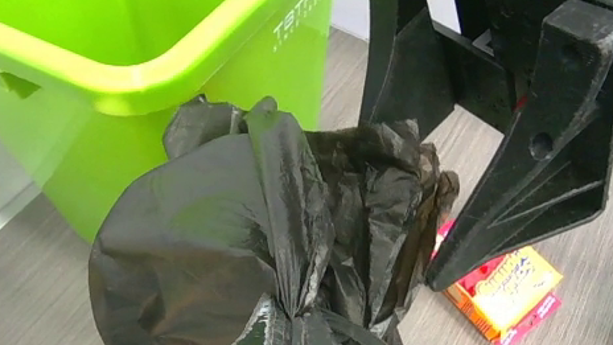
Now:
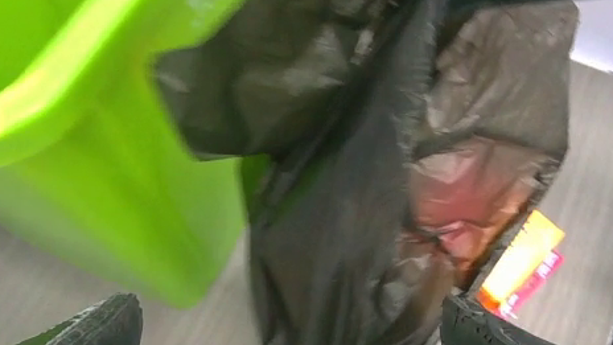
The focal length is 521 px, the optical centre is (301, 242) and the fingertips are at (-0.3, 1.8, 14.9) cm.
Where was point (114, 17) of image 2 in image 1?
[232, 23]
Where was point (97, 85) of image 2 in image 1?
[209, 69]
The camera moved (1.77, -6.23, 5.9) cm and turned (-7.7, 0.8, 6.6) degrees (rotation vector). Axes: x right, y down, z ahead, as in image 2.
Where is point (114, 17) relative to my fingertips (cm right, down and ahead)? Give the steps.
Same point in image 1: (232, 23)
Lens distortion: small
Without the rotation = (232, 23) rotated by (7.7, -0.8, -6.6) degrees = (189, -55)
Shift in x = 189 - 114 = 75 px
Pixels from centre = 189 - 301 = -112 px
Depth = (focal length * move right - pixels from centre * move ahead) / shift = (521 * 1.77 - (-112) * 5.9) / 75 = (922.17 - (-660.8)) / 75 = 1582.97 / 75 = 21.1 cm
Right of the camera ~ -7.7 cm
Down from the camera ~ -9.2 cm
Offset = (right, down, depth) - fingertips = (-7.7, -9.2, 21.1) - (-0.3, 1.8, 14.9) = (-7.4, -11.0, 6.2) cm
Between the fingers? no
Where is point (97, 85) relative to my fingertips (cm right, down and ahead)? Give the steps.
Same point in image 1: (209, 69)
Lens distortion: small
Without the rotation = (209, 69) rotated by (7.7, -0.8, -6.6) degrees = (172, 0)
Shift in y = 0 - 85 = -85 px
Pixels from centre = 0 - 242 = -242 px
Depth = (focal length * move down - pixels from centre * move ahead) / shift = (521 * (-6.23) - (-242) * 5.9) / (-85) = (-3245.83 - (-1427.8)) / (-85) = -1818.03 / (-85) = 21.4 cm
Right of the camera = (x - centre x) * depth / focal length = (97 - 301) * 21.4 / 521 = -8.4 cm
Down from the camera = (y - centre y) * depth / focal length = (85 - 242) * 21.4 / 521 = -6.4 cm
Offset = (right, down, depth) - fingertips = (-8.4, -6.4, 21.4) - (-0.3, 1.8, 14.9) = (-8.1, -8.2, 6.5) cm
Between the fingers? no
